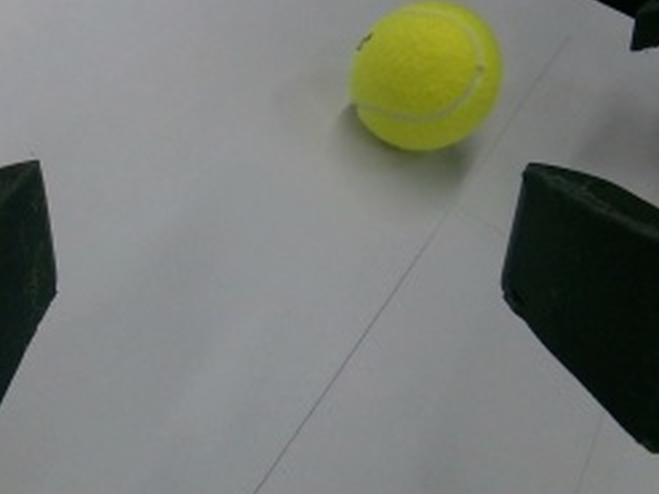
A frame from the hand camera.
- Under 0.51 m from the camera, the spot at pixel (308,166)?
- Yep
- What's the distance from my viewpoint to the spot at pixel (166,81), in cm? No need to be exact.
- I'd say 28 cm.
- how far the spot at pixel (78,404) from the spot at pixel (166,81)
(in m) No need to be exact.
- Straight line: 0.16 m.
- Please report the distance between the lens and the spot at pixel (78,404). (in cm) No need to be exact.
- I'd estimate 18 cm.
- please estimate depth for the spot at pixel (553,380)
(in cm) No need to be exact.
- 25 cm or so.
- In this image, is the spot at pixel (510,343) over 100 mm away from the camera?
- Yep
